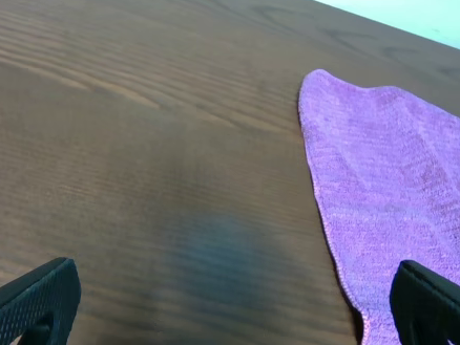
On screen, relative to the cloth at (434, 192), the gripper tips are lower.
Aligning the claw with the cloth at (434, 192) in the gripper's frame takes 20 centimetres to the right and 11 centimetres down.
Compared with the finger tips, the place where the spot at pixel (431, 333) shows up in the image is lower.
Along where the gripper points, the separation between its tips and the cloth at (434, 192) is 22 centimetres.
